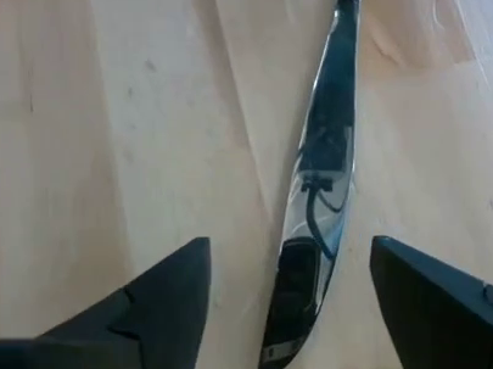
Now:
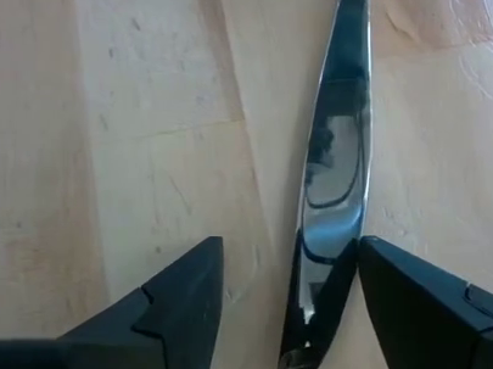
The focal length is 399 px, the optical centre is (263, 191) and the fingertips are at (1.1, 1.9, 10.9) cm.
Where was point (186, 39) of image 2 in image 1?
[196, 77]
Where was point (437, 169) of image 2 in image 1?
[424, 179]
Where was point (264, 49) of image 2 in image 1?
[265, 81]
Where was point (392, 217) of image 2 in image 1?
[385, 223]
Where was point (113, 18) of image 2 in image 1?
[132, 64]
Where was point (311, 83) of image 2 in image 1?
[303, 108]
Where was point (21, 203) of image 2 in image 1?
[61, 227]
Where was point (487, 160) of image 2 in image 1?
[471, 168]
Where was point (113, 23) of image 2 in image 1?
[132, 68]
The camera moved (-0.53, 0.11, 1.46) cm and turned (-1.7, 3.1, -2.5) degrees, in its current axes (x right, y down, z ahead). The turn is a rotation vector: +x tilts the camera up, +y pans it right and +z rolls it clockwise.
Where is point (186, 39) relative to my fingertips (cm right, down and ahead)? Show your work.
Match in image 1: (196, 77)
Lens distortion: small
With the camera's turn undone = (196, 77) rotated by (1.7, -3.1, 2.5) degrees = (178, 59)
Shift in y = 59 - 39 = 20 px
Pixels from centre = 59 - 191 = -132 px
Depth = (focal length · move down - pixels from centre · move ahead) / shift = (399 · 0.11 - (-132) · 1.46) / 20 = (43.89 - (-192.72)) / 20 = 236.61 / 20 = 11.8 cm
Right of the camera = (x - centre x) · depth / focal length = (186 - 263) · 11.8 / 399 = -2.3 cm
Down from the camera = (y - centre y) · depth / focal length = (39 - 191) · 11.8 / 399 = -4.5 cm
From the fingertips = (right, down, depth) - fingertips = (-2.3, -4.5, 11.8) - (1.1, 1.9, 10.9) = (-3.4, -6.4, 0.9) cm
Would closing now pinch that exact spot? no
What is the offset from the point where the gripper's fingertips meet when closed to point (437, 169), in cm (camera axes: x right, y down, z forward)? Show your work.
Match in image 1: (424, 179)
Lens distortion: small
With the camera's turn undone = (424, 179) rotated by (1.7, -3.1, 2.5) degrees = (400, 174)
Shift in x = 400 - 437 = -37 px
Pixels from centre = 400 - 263 = 137 px
Depth = (focal length · move right - pixels from centre · move ahead) / shift = (399 · (-0.53) - 137 · 1.46) / (-37) = (-211.47 - 200.02) / (-37) = -411.49 / (-37) = 11.1 cm
Right of the camera = (x - centre x) · depth / focal length = (437 - 263) · 11.1 / 399 = 4.8 cm
Down from the camera = (y - centre y) · depth / focal length = (169 - 191) · 11.1 / 399 = -0.6 cm
From the fingertips = (right, down, depth) - fingertips = (4.8, -0.6, 11.1) - (1.1, 1.9, 10.9) = (3.7, -2.5, 0.2) cm
Would closing now pinch that exact spot? no
